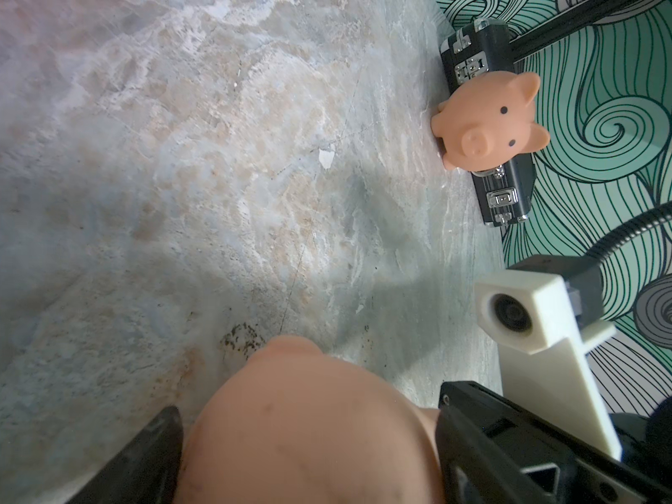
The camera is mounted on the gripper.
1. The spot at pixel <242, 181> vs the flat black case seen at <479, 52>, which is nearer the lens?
spot at pixel <242, 181>
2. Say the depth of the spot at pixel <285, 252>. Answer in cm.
17.1
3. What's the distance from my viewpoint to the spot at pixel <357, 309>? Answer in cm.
22.0
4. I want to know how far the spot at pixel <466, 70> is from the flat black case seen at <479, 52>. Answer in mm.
24
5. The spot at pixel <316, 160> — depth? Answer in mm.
202
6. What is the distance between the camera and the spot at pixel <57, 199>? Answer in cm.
9.1
